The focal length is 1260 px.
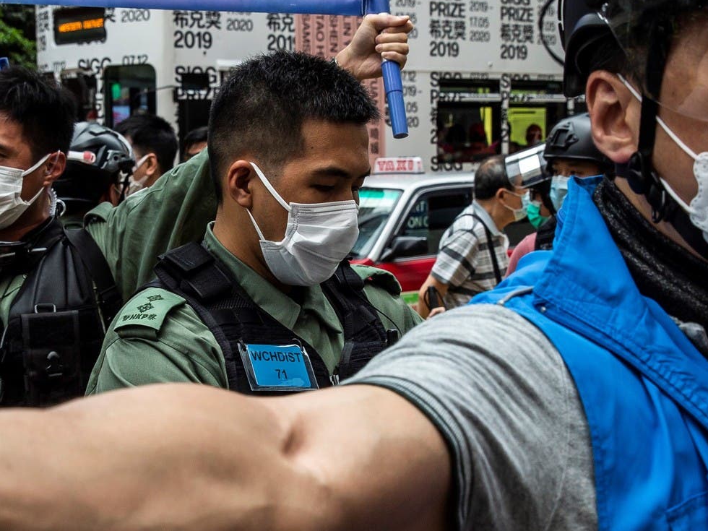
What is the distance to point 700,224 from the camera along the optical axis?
1519mm

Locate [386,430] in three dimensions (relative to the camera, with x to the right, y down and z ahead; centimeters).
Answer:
(3, 14, 110)

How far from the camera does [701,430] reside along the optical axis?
4.39ft

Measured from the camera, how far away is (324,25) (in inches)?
714

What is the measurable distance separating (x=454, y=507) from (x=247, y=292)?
180 centimetres

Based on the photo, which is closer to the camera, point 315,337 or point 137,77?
point 315,337

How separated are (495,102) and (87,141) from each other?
1585 cm

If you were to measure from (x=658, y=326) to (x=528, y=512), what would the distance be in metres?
0.31

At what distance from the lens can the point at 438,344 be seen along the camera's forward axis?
4.09 feet

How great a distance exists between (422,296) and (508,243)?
731 millimetres

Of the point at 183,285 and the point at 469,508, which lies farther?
the point at 183,285

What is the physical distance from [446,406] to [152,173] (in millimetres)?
6016

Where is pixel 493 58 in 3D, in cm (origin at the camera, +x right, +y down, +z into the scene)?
(227, -341, 2113)

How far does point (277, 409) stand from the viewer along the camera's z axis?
3.58ft

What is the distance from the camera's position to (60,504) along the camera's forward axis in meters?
0.89

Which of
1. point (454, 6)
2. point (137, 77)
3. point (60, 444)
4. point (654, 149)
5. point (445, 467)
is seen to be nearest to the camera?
point (60, 444)

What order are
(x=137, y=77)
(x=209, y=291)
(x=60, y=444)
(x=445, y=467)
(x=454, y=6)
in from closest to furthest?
(x=60, y=444) → (x=445, y=467) → (x=209, y=291) → (x=137, y=77) → (x=454, y=6)

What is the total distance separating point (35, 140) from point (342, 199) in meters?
1.17

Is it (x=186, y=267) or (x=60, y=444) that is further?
(x=186, y=267)

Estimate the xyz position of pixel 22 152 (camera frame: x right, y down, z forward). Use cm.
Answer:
(-100, -34, 371)

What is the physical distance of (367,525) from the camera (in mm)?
1074

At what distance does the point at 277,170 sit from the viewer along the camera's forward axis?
3044 mm

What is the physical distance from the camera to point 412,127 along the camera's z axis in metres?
20.6
